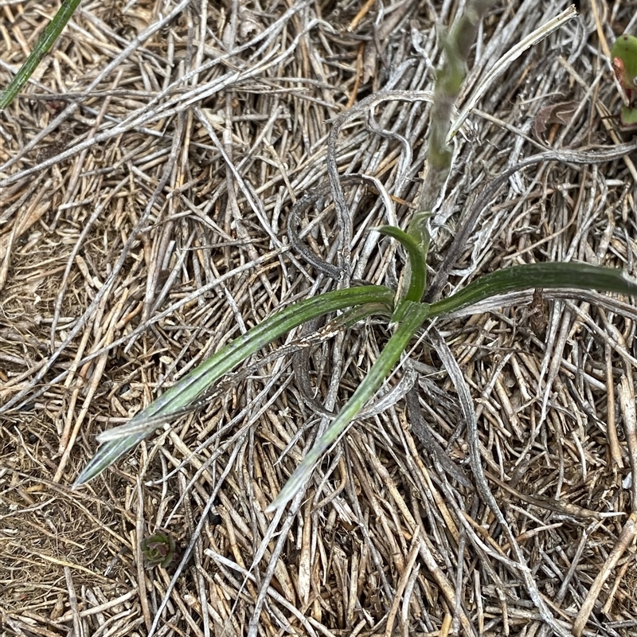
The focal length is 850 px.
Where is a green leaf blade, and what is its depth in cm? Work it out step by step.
Position in the image: (355, 400)
Edges: (272, 510), (427, 305)
Size in pixels = sqrt((427 - 272)^2 + (510 - 305)^2) = 257 px
Real size ≈ 4.8 cm
Distance = focal length * real size / size in pixels = 850 * 4.8 / 257 = 15.9 cm
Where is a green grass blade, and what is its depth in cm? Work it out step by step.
Position in the image: (221, 366)
Edges: (73, 486), (386, 287)
Size in pixels = sqrt((386 - 73)^2 + (486 - 287)^2) = 371 px
Real size ≈ 7.3 cm
Distance = focal length * real size / size in pixels = 850 * 7.3 / 371 = 16.7 cm
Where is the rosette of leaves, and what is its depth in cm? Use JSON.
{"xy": [158, 549], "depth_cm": 19.0}
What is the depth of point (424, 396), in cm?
20.0
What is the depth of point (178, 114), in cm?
22.1
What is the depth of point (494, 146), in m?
0.215
